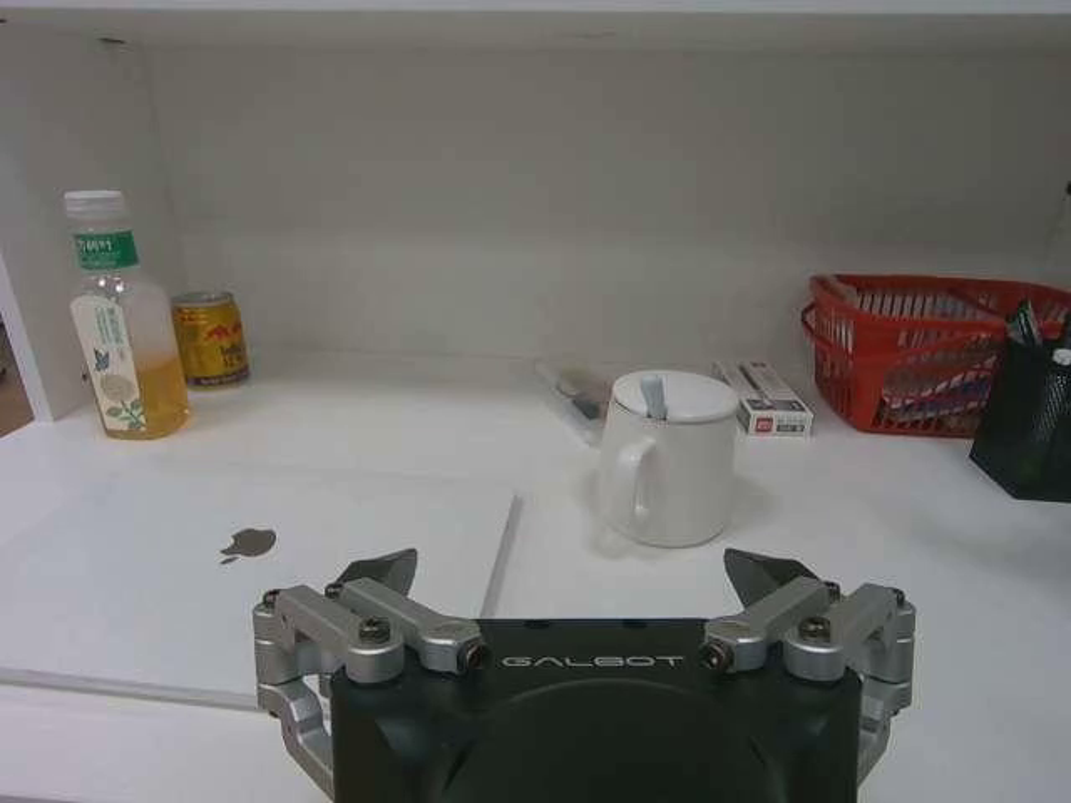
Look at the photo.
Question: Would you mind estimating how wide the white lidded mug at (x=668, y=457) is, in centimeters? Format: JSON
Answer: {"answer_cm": 8.8}

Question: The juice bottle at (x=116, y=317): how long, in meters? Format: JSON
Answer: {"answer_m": 0.203}

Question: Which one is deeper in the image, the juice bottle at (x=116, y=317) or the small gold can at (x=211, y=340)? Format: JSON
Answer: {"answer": "small gold can"}

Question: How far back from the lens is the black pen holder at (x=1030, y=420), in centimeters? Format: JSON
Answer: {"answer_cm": 49.9}

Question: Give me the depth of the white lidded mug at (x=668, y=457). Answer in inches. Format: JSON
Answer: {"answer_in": 16.3}

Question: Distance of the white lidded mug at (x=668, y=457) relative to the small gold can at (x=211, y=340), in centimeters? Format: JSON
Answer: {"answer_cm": 48.3}

